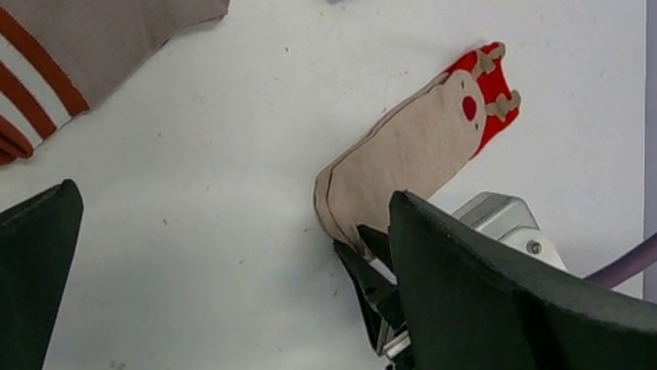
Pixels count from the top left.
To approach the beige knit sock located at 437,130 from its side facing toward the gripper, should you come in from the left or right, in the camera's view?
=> left
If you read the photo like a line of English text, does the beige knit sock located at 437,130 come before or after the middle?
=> after
